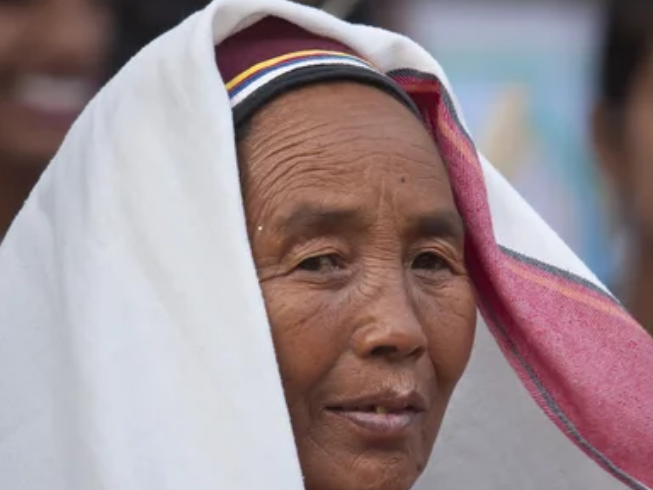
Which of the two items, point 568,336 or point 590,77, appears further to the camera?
point 590,77

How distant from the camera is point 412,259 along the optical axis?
4956mm

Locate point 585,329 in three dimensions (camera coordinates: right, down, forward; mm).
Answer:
(387, 125, 5241)

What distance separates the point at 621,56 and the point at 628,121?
0.25 m

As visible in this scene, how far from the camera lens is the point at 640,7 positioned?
41.2 feet

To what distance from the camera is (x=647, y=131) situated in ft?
40.3

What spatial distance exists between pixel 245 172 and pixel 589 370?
2.04 ft

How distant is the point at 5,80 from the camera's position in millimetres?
12206

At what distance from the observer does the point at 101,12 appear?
12.0 meters

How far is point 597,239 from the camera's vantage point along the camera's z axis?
43.4 feet

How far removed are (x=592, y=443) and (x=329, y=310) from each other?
616 millimetres

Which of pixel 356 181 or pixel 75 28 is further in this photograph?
pixel 75 28

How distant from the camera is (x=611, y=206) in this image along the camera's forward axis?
12.9m

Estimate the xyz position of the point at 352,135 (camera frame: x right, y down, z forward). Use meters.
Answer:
(0.04, -0.15, 4.88)

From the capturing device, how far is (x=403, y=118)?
506 cm

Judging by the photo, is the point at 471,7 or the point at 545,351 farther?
the point at 471,7

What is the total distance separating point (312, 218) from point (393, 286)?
0.14 metres

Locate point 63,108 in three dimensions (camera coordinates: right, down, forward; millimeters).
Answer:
(-905, -472, 12140)

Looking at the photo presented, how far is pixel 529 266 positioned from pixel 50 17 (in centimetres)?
694

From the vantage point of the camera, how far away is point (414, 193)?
489 cm

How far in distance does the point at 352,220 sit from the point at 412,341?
0.20 metres
